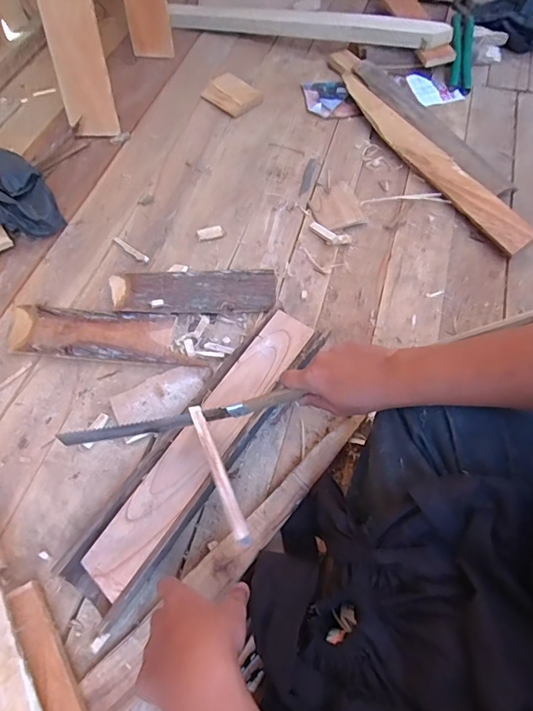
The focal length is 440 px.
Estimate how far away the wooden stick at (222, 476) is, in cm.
44.7
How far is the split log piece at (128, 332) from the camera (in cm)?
65.6
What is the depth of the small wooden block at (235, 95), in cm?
94.5
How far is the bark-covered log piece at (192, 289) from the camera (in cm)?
68.0
